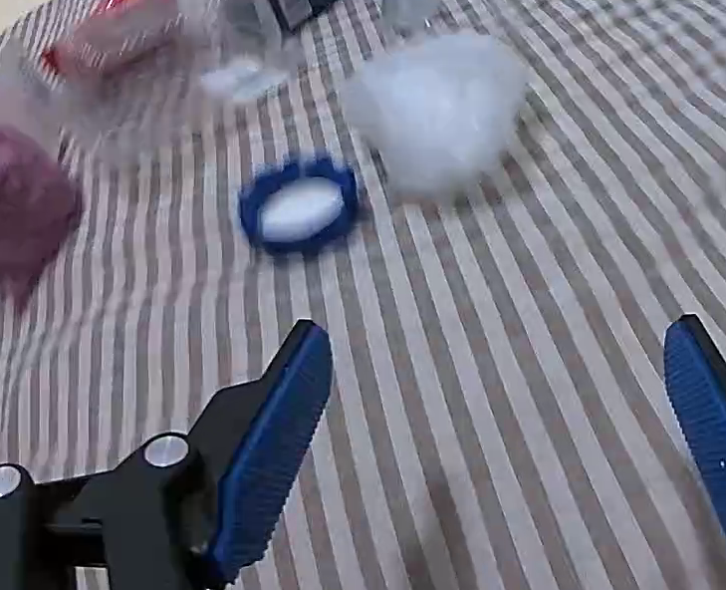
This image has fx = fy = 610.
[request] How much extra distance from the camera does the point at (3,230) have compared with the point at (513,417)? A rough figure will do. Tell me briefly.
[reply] 0.10 meters, approximately.
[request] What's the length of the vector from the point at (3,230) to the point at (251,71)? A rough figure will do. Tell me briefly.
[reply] About 0.17 meters.
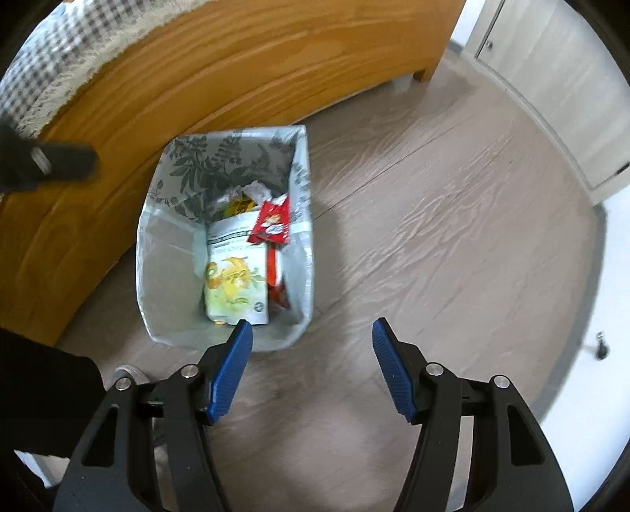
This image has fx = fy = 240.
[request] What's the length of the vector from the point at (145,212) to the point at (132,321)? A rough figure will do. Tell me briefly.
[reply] About 0.29 meters.
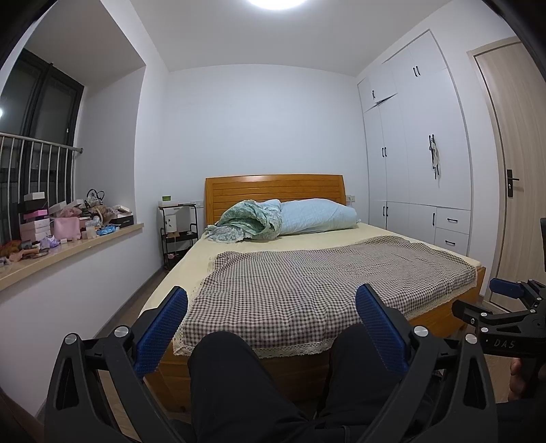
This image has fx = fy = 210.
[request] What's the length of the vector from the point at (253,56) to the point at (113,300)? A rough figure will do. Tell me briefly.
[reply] About 3.07 meters.
